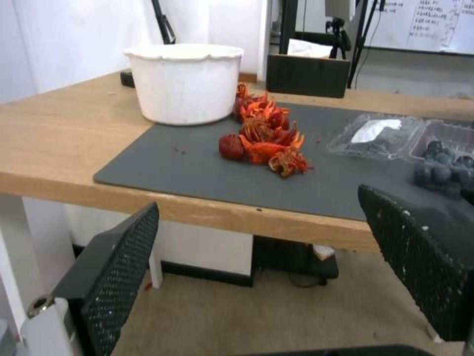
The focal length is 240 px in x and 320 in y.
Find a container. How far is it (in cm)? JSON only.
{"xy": [185, 82], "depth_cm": 38.6}
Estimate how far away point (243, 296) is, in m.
1.135
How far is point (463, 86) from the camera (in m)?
2.458
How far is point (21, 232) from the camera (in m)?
0.453
